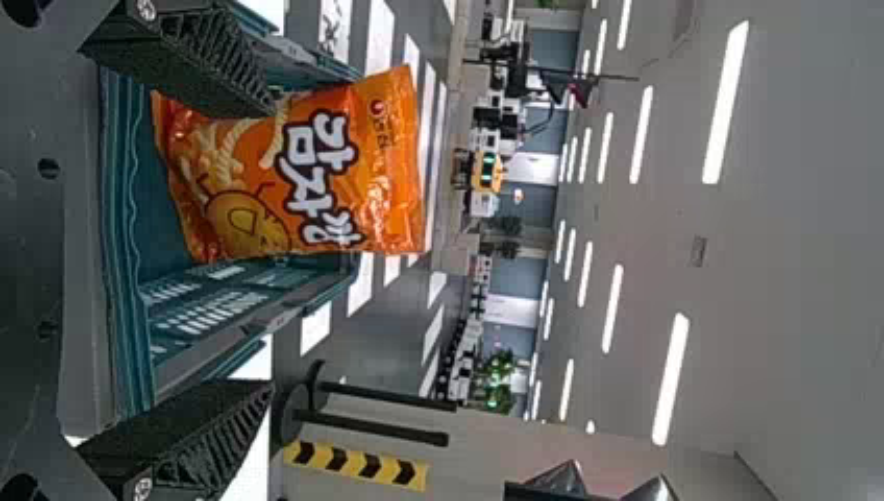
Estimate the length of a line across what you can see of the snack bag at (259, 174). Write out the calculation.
True size ≈ 21.6 cm
Opposite edges: (170, 184), (415, 159)
Size in pixels = √((415 − 170)² + (184 − 159)²) = 246 px
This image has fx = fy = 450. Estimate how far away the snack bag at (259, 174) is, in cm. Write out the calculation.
Distance = focal length × true size / size in pixels = 450 × 21.6 / 246 = 39.5 cm
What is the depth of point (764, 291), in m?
2.81
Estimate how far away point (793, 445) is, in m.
2.37
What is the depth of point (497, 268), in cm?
1230.9
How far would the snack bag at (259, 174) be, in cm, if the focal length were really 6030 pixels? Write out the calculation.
Distance = focal length × true size / size in pixels = 6030 × 21.6 / 246 = 529.5 cm
